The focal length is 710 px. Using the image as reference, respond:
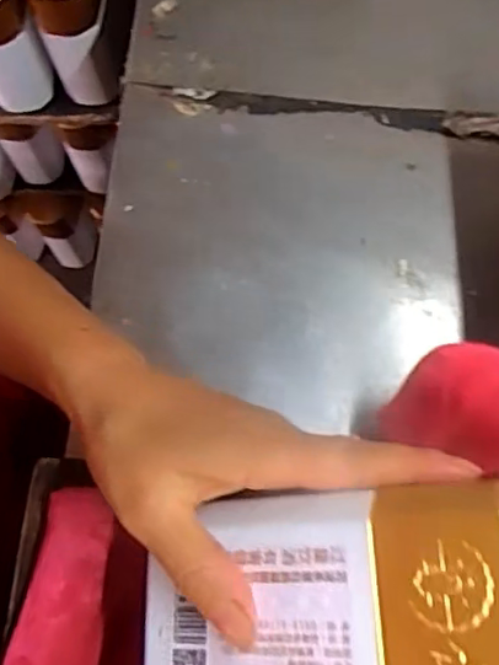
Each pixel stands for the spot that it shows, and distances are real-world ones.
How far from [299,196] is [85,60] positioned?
30.6cm

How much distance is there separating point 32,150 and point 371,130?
471 millimetres

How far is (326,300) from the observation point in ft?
1.353

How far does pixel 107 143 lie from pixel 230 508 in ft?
1.827

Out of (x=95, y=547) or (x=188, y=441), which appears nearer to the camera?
(x=188, y=441)

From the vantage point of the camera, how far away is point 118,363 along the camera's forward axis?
1.010 feet

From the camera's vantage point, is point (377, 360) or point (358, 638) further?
point (377, 360)

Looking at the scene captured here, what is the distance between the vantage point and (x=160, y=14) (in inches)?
19.11

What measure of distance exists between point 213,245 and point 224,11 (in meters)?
0.194

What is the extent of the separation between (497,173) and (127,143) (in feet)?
0.796

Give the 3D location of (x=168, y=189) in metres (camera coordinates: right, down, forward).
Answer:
(-0.050, -0.089, 0.433)

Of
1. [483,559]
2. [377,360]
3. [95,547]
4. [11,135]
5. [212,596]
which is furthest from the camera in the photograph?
[11,135]

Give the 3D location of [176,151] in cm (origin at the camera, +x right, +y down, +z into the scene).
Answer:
(-4.7, -11.7, 44.8)

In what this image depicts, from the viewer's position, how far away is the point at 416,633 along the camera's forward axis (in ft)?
0.756

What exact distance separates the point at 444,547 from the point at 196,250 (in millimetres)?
236

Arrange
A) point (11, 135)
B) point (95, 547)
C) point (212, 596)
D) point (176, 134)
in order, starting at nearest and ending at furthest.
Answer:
1. point (212, 596)
2. point (95, 547)
3. point (176, 134)
4. point (11, 135)

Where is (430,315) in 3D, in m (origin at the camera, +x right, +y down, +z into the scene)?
(0.105, -0.011, 0.416)

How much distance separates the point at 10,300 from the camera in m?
0.333

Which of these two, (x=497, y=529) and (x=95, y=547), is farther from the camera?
(x=95, y=547)

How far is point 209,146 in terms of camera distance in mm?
450

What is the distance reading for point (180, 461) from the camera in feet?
0.880

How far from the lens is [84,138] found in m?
0.739

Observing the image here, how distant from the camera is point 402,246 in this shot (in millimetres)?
426
